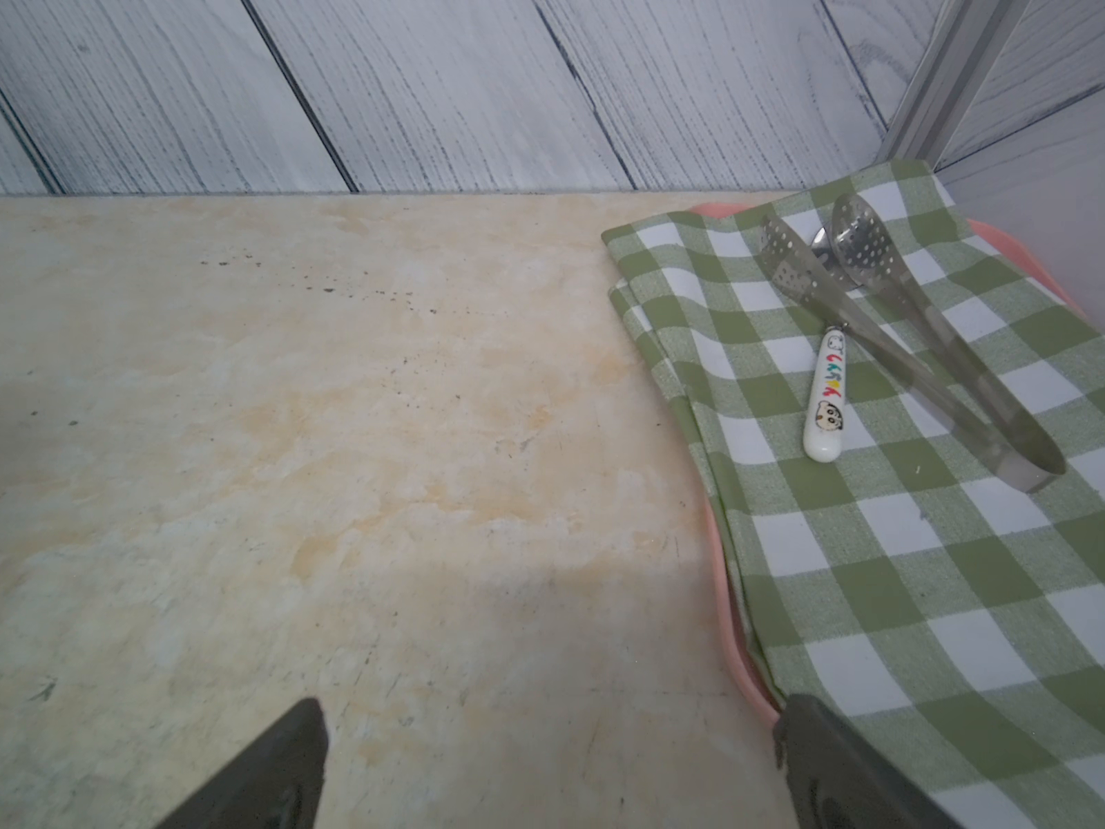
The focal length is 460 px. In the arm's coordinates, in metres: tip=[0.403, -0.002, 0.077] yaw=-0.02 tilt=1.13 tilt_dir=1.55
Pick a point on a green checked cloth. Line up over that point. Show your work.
Green checked cloth: at (1007, 629)
Spot straight below the gripper: (559, 751)
Error right in the picture ≈ 0.152 m
Error up in the picture ≈ 0.034 m
Picture right, in the arm's axes = (cos(yaw), sin(yaw)) = (cos(-0.02), sin(-0.02)) = (1.000, -0.020)
Picture up, in the arm's axes = (-sin(yaw), cos(yaw)) = (0.020, 1.000)
Move = error right × picture right + error up × picture up = 0.152 × (1.000, -0.020) + 0.034 × (0.020, 1.000) = (0.153, 0.031) m
Target = tip + move = (0.403, -0.002) + (0.153, 0.031) = (0.556, 0.029) m
Distance to move = √(0.153² + 0.031²) = 0.156 m
Lined up already (within 0.02 m)? 0.156 ≥ 0.02, so no
